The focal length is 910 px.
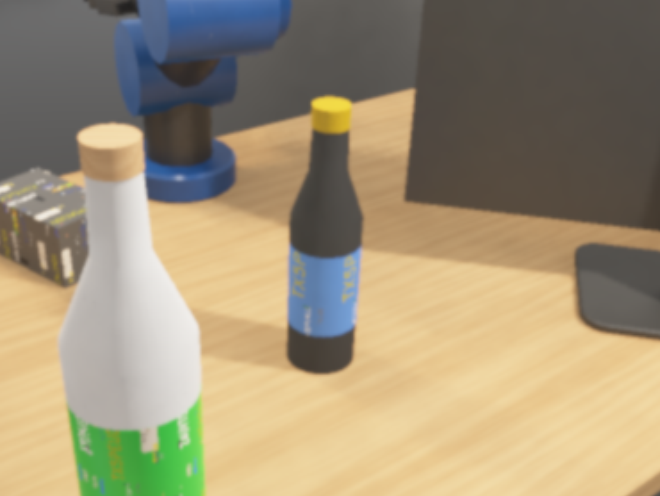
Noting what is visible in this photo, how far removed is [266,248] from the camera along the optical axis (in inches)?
38.30

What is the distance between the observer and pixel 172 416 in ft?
1.60

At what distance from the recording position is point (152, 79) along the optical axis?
0.99m

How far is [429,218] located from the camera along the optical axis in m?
1.05

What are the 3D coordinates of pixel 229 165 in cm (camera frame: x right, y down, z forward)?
(-11.9, -9.6, 108.0)

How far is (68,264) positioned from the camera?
0.88m

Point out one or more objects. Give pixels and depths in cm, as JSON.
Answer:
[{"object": "bottle", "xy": [132, 395], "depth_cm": 46.8}]

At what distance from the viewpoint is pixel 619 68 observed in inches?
32.38

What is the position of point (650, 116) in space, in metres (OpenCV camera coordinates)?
(0.289, -0.117, 0.837)

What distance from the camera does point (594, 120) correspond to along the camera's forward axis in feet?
2.78

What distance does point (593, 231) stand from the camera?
104.4 cm
